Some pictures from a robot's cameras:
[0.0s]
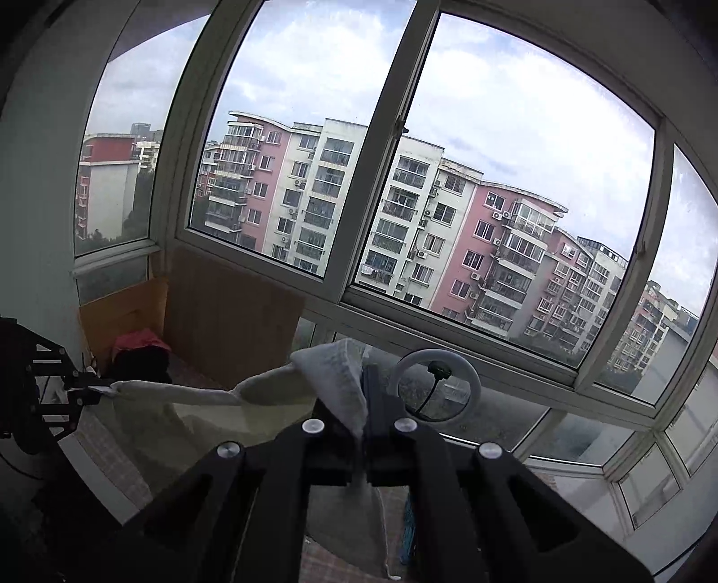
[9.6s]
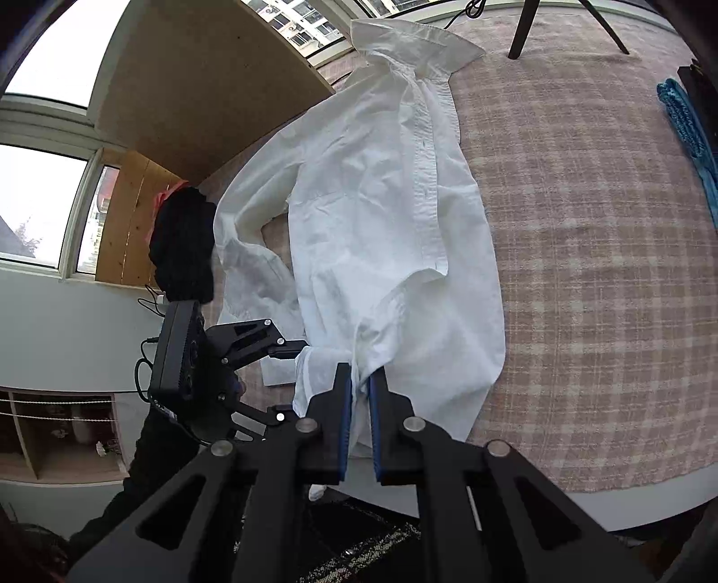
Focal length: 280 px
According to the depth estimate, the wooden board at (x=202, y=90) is 0.34 m from the camera.
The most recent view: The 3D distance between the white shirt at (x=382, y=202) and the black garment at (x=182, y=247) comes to 0.48 m.
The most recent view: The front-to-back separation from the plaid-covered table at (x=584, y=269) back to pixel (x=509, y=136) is 0.04 m.
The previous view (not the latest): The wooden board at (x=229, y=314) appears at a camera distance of 0.82 m.
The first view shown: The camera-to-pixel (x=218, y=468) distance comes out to 0.06 m.
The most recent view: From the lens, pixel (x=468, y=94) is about 0.25 m away.
